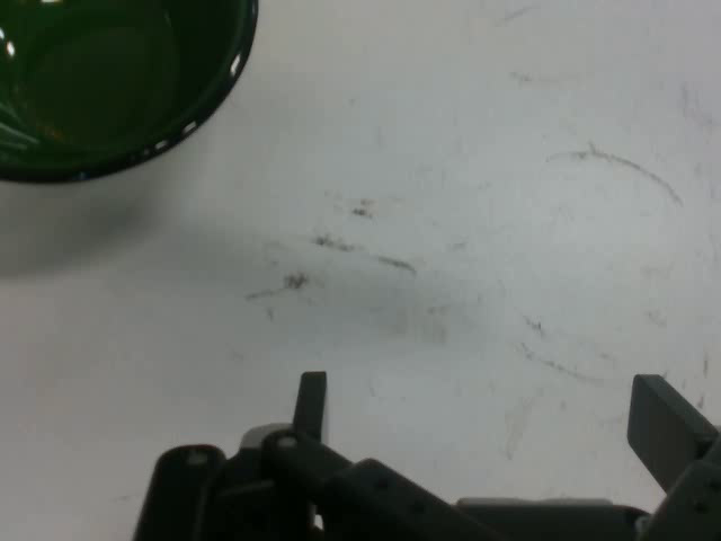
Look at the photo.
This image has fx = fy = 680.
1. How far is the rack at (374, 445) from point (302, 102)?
Not in this picture.
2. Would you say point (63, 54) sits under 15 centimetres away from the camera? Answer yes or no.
No.
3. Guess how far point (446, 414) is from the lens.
26.8 centimetres.
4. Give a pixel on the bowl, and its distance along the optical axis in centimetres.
(107, 85), 28.7 centimetres
